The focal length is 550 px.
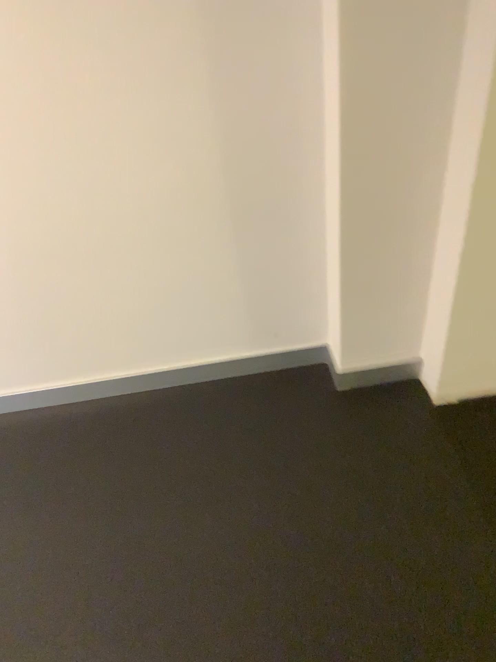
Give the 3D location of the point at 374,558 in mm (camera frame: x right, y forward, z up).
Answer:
(305, 1329, -556)

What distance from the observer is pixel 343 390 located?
5.64 feet

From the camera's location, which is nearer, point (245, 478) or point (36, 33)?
point (36, 33)

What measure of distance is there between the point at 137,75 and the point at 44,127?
9.6 inches

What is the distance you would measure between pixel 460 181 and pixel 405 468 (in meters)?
0.76

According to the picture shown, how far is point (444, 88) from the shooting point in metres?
1.13

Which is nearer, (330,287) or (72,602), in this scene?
(72,602)

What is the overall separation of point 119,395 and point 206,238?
0.66 metres

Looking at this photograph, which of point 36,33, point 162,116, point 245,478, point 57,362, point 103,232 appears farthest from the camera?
point 57,362

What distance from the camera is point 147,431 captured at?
1.70m

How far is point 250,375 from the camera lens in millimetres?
1802

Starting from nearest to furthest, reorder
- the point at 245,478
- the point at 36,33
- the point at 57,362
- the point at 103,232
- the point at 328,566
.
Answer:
the point at 36,33 → the point at 328,566 → the point at 103,232 → the point at 245,478 → the point at 57,362

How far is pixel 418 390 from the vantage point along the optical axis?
1.69 meters

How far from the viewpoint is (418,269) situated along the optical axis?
4.74ft

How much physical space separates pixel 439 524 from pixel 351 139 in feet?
3.13

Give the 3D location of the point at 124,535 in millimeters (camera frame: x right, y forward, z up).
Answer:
(-330, 1447, -544)

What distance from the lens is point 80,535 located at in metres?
1.46

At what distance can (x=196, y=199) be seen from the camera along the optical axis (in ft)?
4.54

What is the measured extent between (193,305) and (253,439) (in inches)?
17.1

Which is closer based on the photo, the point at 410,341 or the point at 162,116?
the point at 162,116

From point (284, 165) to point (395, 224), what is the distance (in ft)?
1.01

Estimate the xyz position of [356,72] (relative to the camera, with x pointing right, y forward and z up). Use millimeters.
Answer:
(214, 1093, 512)

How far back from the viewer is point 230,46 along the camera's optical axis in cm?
115
